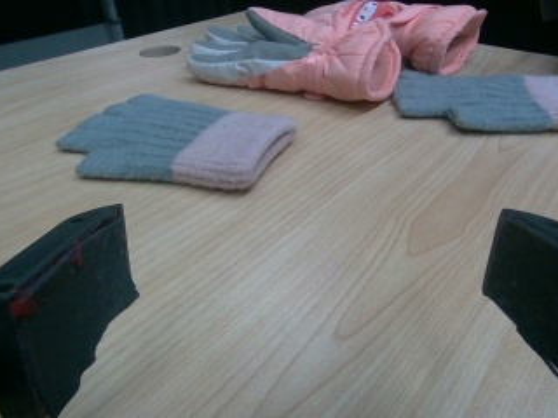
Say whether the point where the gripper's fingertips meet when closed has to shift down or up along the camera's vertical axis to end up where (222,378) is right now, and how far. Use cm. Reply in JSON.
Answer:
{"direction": "down", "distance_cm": 5.2}

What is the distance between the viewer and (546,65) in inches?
15.14

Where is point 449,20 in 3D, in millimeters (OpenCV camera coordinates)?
(148, -165, 332)

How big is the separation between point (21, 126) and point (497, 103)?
37.0cm

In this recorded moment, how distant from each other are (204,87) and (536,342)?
333 millimetres

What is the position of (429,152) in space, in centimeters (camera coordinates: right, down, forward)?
(10.0, -3.8, 25.3)

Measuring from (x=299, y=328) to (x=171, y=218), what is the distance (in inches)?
3.74

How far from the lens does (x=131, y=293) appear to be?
94 millimetres

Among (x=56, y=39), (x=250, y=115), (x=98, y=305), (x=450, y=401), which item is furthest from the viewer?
(x=56, y=39)

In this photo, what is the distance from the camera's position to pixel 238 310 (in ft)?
0.51

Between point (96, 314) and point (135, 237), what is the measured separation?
0.386ft

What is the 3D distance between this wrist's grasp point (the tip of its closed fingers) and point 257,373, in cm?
5.6

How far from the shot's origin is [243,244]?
7.30 inches

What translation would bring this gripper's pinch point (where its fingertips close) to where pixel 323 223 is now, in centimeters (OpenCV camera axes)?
(1.5, 0.0, 8.3)

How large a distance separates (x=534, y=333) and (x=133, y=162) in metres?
0.22

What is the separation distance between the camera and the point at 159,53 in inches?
17.75

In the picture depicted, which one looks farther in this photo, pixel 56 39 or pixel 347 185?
pixel 56 39

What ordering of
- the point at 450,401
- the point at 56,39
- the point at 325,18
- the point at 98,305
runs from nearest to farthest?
the point at 98,305
the point at 450,401
the point at 325,18
the point at 56,39

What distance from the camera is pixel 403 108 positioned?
0.29 m

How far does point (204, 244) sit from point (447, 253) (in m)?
0.12

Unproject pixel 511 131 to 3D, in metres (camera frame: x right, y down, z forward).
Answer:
(0.165, -0.055, 0.269)

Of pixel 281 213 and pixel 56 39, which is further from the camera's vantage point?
pixel 56 39

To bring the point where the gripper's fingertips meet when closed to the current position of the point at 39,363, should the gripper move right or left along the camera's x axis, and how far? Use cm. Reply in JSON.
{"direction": "left", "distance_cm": 4.7}

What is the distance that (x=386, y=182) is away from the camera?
22.6 cm

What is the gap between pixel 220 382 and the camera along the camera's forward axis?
0.13 meters

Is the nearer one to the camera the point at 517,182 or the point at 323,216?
the point at 323,216

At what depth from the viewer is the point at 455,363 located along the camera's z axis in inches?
5.34
